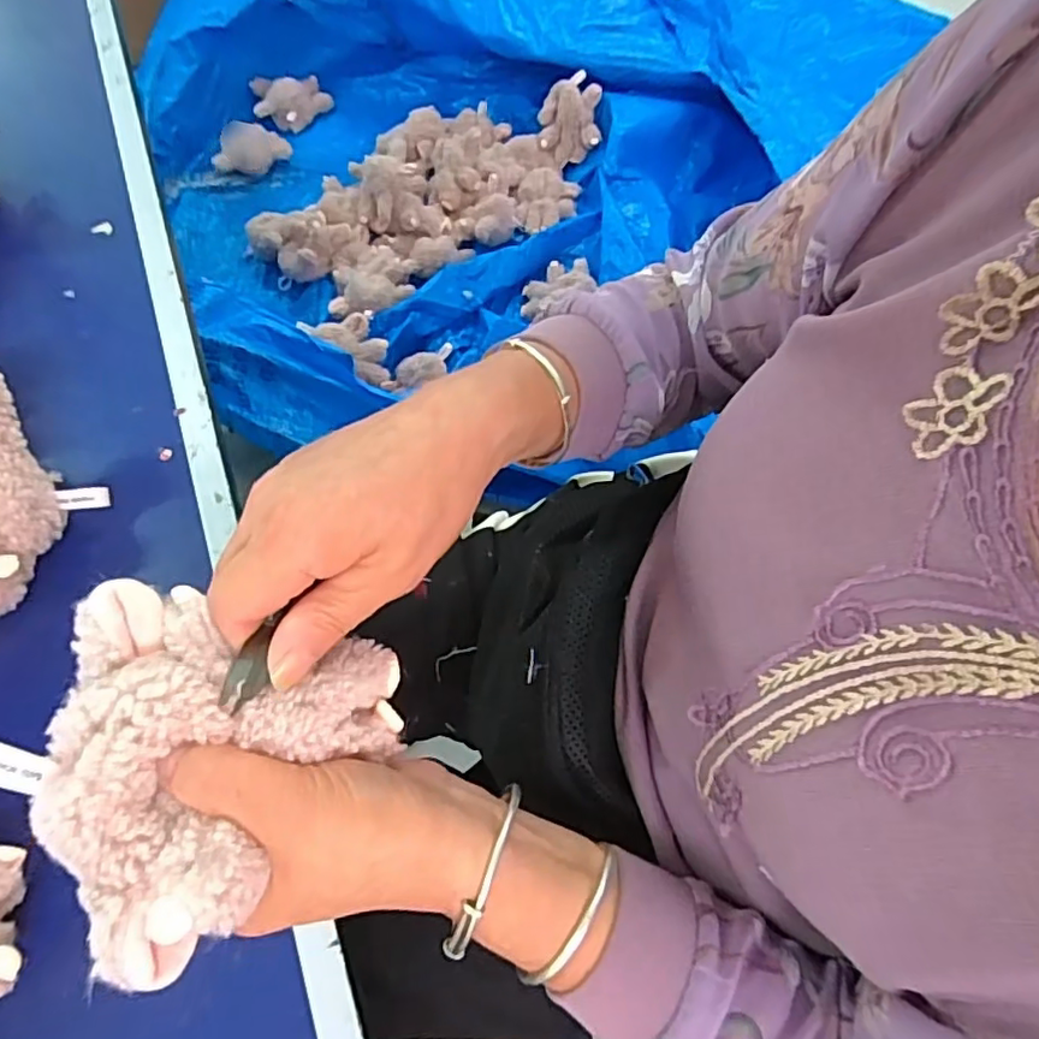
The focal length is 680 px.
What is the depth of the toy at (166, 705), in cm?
25.0
